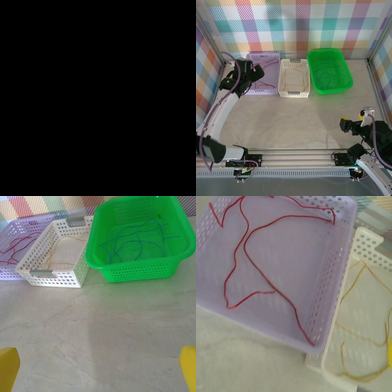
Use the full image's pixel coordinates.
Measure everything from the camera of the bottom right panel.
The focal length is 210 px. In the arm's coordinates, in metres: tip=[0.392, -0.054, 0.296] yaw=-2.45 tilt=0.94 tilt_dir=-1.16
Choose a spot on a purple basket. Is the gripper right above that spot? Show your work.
Purple basket: pixel (196, 254)
Going straight down, the gripper lands at: (222, 359)
Gap right in the image ≈ -0.065 m
Gap up in the image ≈ 0.169 m
Image right, in the arm's axes = (cos(yaw), sin(yaw)) = (cos(-2.45), sin(-2.45)) = (-0.770, -0.638)
Image up, in the arm's axes = (-sin(yaw), cos(yaw)) = (0.638, -0.770)
Move = gap right × image right + gap up × image up = -0.065 × (-0.770, -0.638) + 0.169 × (0.638, -0.770) = (0.158, -0.089) m
New position = tip + move = (0.392, -0.054) + (0.158, -0.089) = (0.550, -0.143) m
Distance to move = √(0.158² + (-0.089)²) = 0.181 m
Lined up (within 0.02 m)? 0.181 ≥ 0.02, so no
